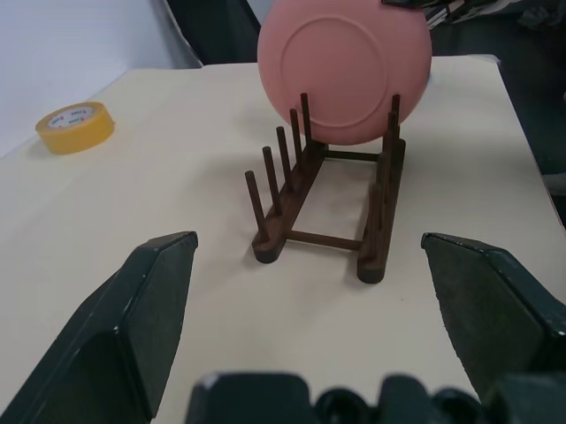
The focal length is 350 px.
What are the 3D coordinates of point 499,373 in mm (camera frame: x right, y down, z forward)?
(44, 32, 69)

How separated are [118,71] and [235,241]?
22.57 inches

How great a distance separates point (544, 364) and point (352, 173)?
1.117ft

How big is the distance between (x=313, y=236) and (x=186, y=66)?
751 mm

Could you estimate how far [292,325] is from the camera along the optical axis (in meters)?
0.261

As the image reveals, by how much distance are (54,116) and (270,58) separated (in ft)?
1.309

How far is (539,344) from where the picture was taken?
0.200 feet

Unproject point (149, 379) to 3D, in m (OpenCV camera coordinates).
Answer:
(-0.026, 0.032, 0.067)

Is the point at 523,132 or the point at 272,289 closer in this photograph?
the point at 272,289

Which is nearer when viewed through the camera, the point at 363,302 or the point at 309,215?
the point at 363,302

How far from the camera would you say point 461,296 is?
0.277ft

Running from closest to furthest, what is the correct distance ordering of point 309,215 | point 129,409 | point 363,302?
point 129,409, point 363,302, point 309,215

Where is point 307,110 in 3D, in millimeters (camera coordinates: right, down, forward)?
(25, -105, 349)

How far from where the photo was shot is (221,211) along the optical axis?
1.218 ft

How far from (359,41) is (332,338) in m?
0.245

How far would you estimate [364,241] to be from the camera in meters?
0.290

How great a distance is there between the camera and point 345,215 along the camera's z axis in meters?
0.344

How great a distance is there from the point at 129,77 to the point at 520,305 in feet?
2.774

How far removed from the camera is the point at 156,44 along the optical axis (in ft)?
2.623

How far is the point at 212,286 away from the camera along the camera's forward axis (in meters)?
0.298

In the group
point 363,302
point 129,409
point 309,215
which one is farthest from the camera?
point 309,215

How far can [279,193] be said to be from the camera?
0.359m

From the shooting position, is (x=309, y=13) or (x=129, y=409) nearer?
(x=129, y=409)
